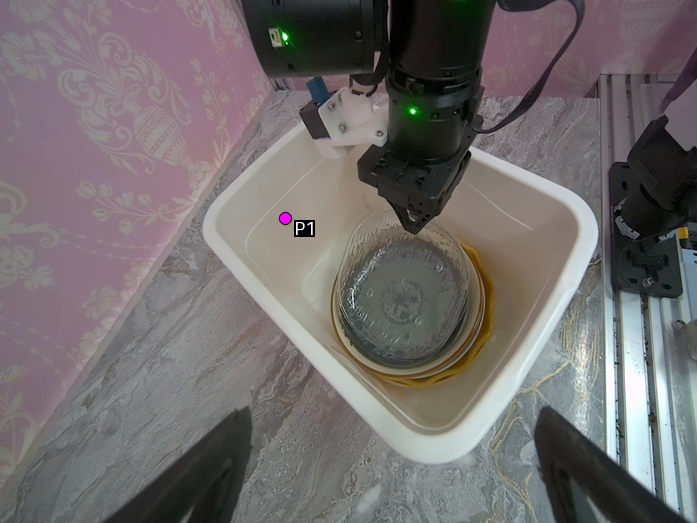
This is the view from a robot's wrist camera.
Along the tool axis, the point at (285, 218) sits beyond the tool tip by 30.5 centimeters.
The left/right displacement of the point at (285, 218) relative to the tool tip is 14.1 centimeters left.
